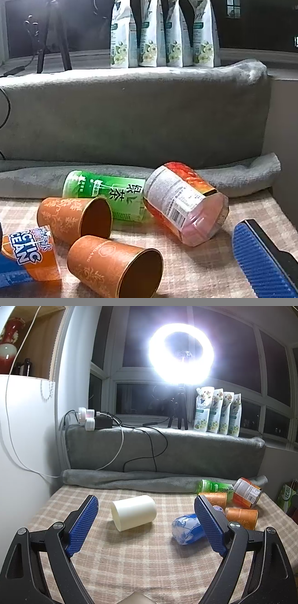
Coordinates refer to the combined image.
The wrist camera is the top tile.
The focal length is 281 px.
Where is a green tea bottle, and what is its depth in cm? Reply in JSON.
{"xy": [109, 191], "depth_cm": 38.2}
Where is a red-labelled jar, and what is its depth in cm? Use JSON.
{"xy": [184, 209], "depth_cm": 30.9}
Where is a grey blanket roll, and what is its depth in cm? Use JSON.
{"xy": [23, 175], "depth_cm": 46.0}
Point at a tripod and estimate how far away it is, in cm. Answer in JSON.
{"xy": [54, 21], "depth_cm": 51.0}
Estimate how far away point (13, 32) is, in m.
1.192
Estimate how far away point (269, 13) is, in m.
1.067
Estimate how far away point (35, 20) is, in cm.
49.5
